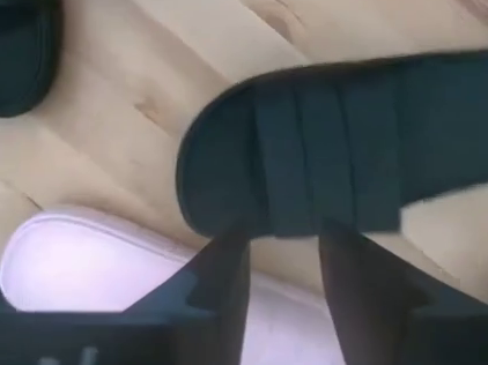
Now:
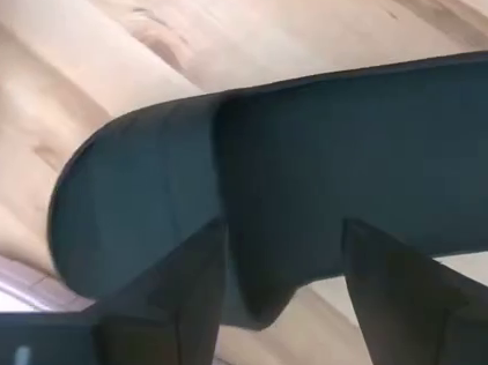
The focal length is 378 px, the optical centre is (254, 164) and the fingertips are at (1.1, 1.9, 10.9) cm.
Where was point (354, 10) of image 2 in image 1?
[432, 8]
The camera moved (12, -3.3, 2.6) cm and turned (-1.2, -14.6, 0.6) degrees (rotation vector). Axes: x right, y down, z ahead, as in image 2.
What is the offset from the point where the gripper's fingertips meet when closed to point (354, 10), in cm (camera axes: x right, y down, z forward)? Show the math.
In image 1: (432, 8)
Lens distortion: small
Without the rotation = (432, 8) rotated by (1.2, 14.6, -0.6) degrees = (570, -33)
Disparity in x = 570 - 354 = 216 px
Pixels from centre = 570 - 254 = 316 px
Depth = (focal length * move right - pixels from centre * move ahead) / disparity = (378 * 12 - 316 * 2.6) / 216 = (4536 - 821.6) / 216 = 3714.4 / 216 = 17.2 cm
Right of the camera = (x - centre x) * depth / focal length = (354 - 254) * 17.2 / 378 = 4.6 cm
Down from the camera = (y - centre y) * depth / focal length = (10 - 164) * 17.2 / 378 = -7.0 cm
From the fingertips = (right, down, depth) - fingertips = (4.6, -7.0, 17.2) - (1.1, 1.9, 10.9) = (3.5, -8.9, 6.3) cm
Is that point where the fingertips would close? no
